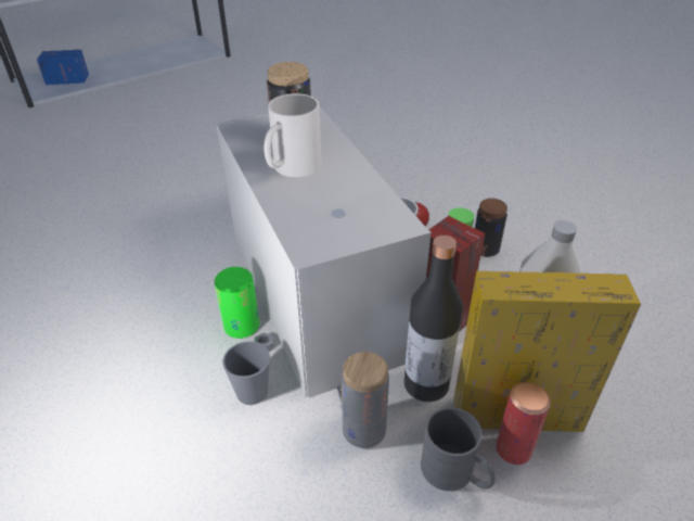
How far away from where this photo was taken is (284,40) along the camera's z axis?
2.18 metres

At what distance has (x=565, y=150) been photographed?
1.55m

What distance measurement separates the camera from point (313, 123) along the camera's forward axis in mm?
898

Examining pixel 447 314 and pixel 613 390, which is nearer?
pixel 447 314

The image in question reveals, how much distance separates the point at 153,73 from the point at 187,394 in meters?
1.35

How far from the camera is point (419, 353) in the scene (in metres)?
0.88

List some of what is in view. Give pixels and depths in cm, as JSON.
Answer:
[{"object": "jar", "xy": [364, 399], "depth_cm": 79.7}, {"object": "box", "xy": [543, 342], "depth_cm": 77.1}, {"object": "mug", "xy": [453, 439], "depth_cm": 86.9}]

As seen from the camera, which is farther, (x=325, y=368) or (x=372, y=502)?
(x=325, y=368)

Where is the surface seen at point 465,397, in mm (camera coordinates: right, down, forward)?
(174, 201, 855)

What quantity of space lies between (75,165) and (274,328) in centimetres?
81.3

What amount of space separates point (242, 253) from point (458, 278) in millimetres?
486

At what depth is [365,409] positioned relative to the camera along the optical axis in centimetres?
81.2

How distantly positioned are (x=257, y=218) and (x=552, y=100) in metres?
1.22

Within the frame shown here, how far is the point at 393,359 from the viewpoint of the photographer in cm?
98.0

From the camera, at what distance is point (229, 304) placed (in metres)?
0.99

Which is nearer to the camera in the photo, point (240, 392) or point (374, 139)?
point (240, 392)

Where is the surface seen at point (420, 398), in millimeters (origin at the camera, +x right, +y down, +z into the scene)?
(119, 224, 943)

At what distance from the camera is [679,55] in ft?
6.69
